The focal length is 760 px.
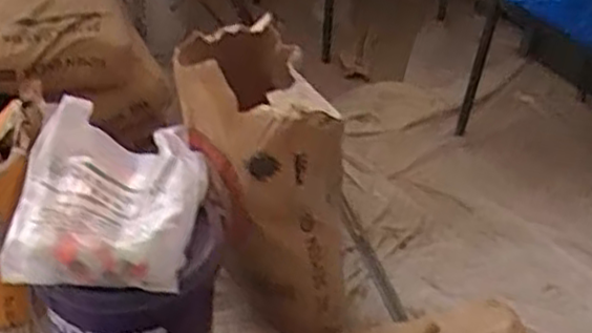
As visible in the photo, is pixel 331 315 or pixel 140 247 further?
pixel 331 315

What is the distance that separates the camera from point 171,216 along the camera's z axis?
3.609 ft

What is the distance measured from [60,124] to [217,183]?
0.915 feet

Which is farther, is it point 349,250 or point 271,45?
point 349,250

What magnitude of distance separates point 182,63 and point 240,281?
0.463 meters

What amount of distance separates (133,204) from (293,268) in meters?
0.355

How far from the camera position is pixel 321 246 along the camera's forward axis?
1.374 metres

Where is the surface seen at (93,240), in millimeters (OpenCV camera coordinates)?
(-285, 104, 1058)

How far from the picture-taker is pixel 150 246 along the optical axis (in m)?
1.070

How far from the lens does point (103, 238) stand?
1.064 m

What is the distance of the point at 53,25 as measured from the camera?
152.6cm

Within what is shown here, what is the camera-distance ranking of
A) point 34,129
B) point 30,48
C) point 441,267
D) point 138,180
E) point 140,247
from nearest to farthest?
1. point 140,247
2. point 138,180
3. point 34,129
4. point 30,48
5. point 441,267

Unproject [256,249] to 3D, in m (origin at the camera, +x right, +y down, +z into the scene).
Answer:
(-0.071, 0.149, 1.356)

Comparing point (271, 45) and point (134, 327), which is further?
point (271, 45)

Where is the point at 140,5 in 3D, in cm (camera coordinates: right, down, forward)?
(-42.0, -43.3, 202.7)

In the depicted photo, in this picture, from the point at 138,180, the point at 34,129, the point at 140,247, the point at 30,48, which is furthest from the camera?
the point at 30,48

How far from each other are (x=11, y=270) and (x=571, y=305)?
43.37 inches

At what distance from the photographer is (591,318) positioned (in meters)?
1.551

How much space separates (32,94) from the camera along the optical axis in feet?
4.567

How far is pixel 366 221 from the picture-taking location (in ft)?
5.709

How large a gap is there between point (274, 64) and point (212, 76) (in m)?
0.109

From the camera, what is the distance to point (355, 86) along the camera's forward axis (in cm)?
191.6

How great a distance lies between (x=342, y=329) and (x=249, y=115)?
47.6cm
